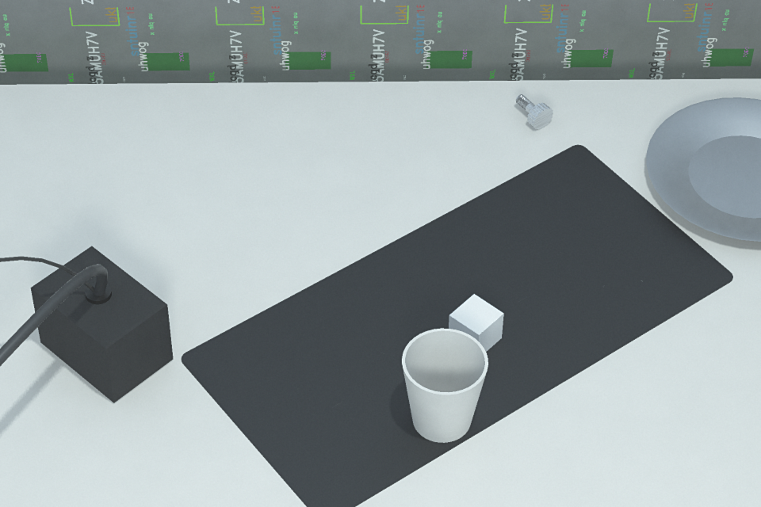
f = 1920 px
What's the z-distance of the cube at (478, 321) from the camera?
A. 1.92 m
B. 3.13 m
A
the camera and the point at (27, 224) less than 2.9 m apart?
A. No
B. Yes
B
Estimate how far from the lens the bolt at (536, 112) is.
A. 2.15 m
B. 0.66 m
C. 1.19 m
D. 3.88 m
A
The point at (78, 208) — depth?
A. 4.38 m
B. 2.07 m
B
